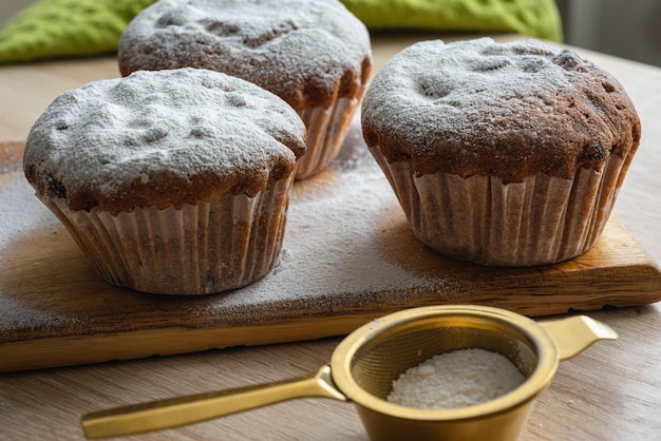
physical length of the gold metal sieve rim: 5 cm.
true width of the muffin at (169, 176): 7 cm.
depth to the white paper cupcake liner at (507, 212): 40 cm.
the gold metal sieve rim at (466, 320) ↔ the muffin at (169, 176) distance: 9 cm.
